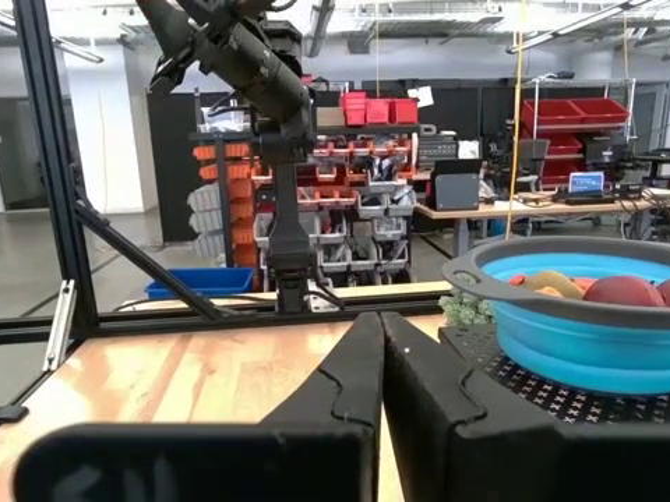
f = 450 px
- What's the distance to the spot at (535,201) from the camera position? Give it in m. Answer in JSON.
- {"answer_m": 2.69}
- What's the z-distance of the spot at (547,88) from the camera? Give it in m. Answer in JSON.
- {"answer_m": 5.24}
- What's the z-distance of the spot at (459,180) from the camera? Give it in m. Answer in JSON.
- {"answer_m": 2.45}
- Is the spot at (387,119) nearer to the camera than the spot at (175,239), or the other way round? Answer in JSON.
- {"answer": "spot at (387,119)"}
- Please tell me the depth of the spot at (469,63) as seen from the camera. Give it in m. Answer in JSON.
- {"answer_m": 5.17}
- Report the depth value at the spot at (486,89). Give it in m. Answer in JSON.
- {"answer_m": 4.95}
